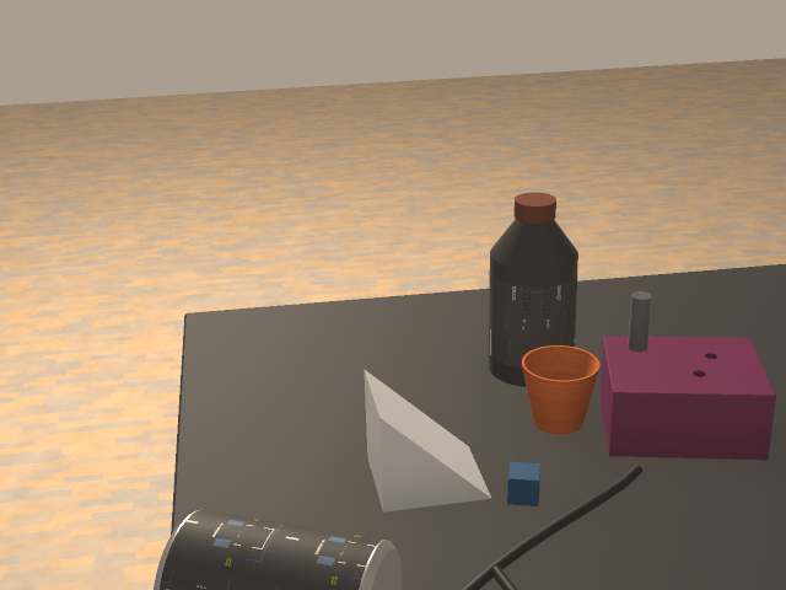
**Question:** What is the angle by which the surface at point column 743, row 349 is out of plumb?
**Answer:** 90 deg.

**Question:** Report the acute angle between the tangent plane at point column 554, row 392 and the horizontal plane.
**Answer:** 79 deg.

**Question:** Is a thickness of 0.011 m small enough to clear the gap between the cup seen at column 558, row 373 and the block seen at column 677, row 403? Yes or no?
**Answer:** No.

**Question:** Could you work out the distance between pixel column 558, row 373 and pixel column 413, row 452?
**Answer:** 0.161 m.

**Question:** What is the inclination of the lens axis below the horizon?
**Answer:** 24 deg.

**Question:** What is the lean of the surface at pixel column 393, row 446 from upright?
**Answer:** 0 deg.

